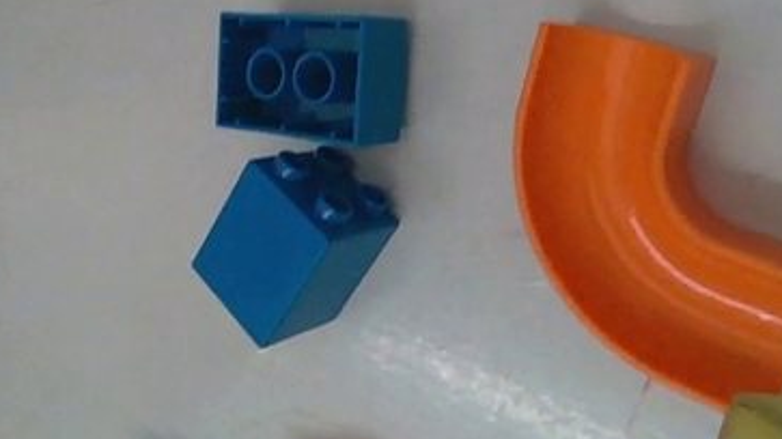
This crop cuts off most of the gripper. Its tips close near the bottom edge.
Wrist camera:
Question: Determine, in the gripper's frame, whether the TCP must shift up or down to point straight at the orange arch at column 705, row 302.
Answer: You'd move down.

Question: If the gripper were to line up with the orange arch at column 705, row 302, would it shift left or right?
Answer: Confirmed: right.

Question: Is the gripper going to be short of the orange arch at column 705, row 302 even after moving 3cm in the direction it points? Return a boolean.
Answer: true

